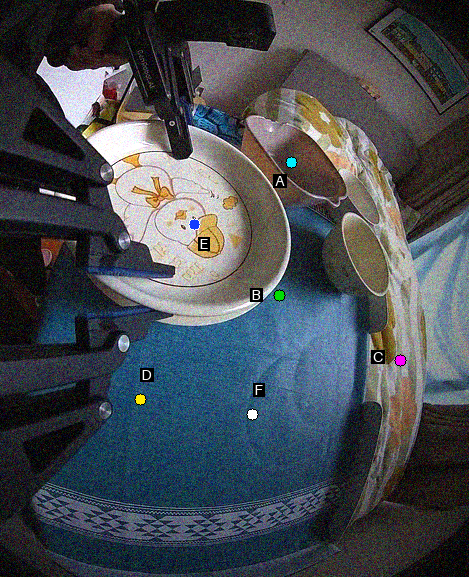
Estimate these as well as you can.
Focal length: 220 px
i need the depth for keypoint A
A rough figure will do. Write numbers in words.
twelve inches
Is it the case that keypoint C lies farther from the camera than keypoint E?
yes
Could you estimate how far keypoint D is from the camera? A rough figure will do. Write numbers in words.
five inches
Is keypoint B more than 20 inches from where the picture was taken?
no
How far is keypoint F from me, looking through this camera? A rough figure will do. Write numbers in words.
six inches
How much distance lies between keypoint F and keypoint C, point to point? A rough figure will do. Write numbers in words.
twenty-seven inches
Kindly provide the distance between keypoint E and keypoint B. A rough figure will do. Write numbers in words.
four inches
